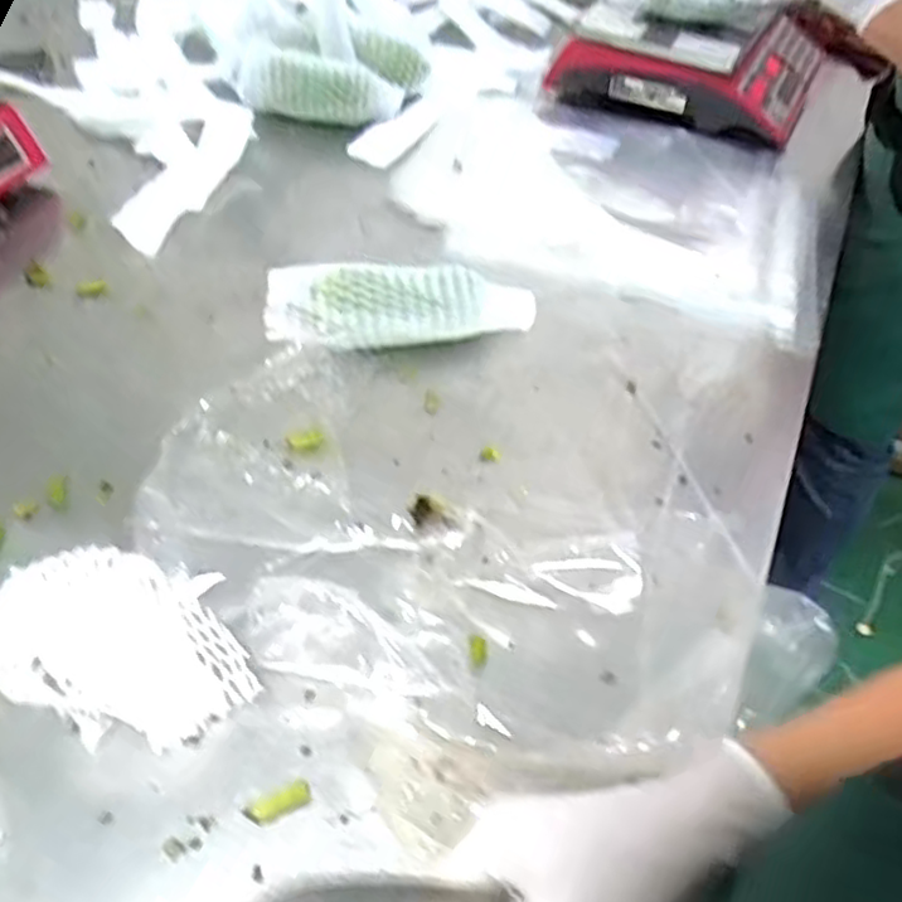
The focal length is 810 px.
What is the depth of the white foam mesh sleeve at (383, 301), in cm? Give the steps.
Opposite edges: (263, 309), (535, 301)
Physical size ≈ 25.7 cm
Apparent size = √((535 - 263)² + (309 - 301)²) = 272 px
Depth = focal length × physical size / apparent size = 810 × 25.7 / 272 = 76.5 cm
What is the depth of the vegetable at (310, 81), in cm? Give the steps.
Opposite edges: (240, 72), (401, 106)
Physical size ≈ 21.4 cm
Apparent size = √((401 - 240)² + (106 - 72)²) = 165 px
Depth = focal length × physical size / apparent size = 810 × 21.4 / 165 = 105.1 cm
